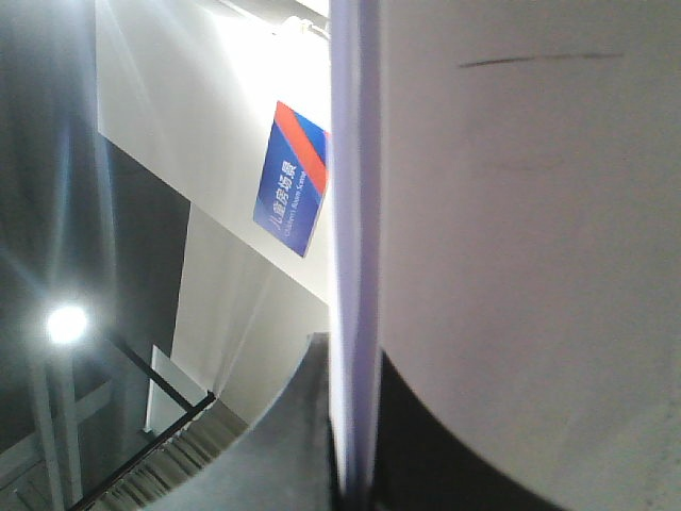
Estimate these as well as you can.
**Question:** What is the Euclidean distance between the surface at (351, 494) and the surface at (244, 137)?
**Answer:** about 201.1 cm

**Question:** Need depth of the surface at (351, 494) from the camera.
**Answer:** about 9.4 cm

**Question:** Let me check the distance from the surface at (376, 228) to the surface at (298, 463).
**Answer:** about 4.5 cm

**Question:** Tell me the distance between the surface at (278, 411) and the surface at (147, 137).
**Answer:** about 243.9 cm

